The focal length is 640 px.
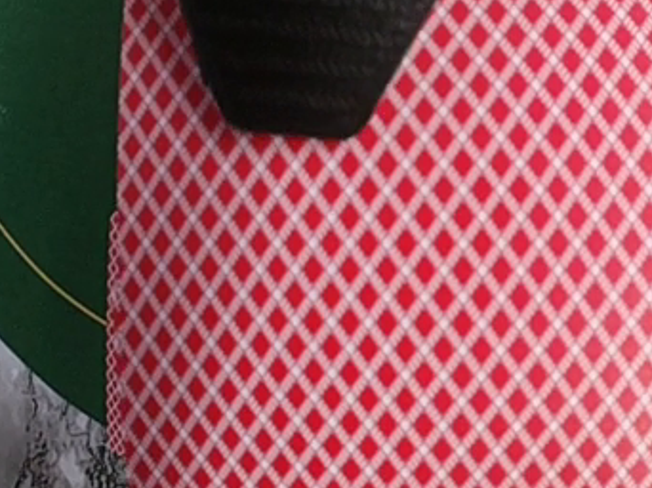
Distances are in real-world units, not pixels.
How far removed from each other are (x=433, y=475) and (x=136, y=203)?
0.143 feet

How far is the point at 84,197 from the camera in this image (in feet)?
0.730

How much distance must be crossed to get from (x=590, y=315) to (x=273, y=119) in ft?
0.123

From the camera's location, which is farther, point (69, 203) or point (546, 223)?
point (69, 203)

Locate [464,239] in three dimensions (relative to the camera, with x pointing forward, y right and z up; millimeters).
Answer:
(63, 14, 0)

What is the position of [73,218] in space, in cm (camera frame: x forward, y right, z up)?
(22.4, -9.3, 0.9)

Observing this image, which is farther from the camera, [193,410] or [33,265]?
[33,265]

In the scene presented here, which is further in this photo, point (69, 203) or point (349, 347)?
point (69, 203)

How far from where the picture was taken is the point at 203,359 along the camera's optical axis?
0.226 ft

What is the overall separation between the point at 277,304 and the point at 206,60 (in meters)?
0.026

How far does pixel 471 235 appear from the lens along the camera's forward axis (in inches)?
2.47

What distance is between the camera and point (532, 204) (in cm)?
6.2

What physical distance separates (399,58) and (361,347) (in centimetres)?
2.9

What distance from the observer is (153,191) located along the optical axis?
69mm

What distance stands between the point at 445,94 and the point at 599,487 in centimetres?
4.5

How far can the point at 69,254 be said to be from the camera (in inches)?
8.85

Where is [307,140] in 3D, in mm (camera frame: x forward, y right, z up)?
(65, -2, 11)

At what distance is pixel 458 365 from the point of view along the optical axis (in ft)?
0.208

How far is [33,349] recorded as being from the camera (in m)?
0.231

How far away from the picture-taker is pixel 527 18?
6.1cm
